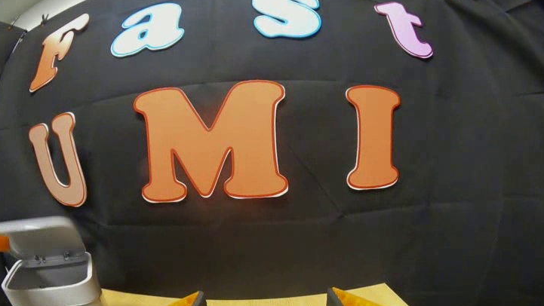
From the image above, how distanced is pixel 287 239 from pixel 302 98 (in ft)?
1.297

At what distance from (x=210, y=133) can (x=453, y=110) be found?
752mm

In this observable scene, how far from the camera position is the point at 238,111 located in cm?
54.1

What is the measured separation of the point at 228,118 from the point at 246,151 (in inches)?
3.67

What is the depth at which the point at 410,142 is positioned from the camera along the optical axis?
611 mm

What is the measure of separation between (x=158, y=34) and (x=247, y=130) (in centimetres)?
40.1

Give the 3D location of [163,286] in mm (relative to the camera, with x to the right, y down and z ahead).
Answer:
(-310, 419, 535)

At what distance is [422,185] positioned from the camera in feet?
2.020

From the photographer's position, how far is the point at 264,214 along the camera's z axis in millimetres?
556

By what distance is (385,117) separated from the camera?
1.962 ft

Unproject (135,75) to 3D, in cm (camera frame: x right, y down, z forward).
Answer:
(-33.9, -24.0, 52.0)

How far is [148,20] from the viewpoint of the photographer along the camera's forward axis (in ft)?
1.726

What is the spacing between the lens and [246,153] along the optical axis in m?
0.542

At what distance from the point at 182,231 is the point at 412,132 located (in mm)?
696

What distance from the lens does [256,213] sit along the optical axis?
553 millimetres

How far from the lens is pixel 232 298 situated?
1.834 feet

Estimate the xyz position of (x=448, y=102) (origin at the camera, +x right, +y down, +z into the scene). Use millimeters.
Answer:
(578, -215, 626)

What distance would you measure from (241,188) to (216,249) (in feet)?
0.640
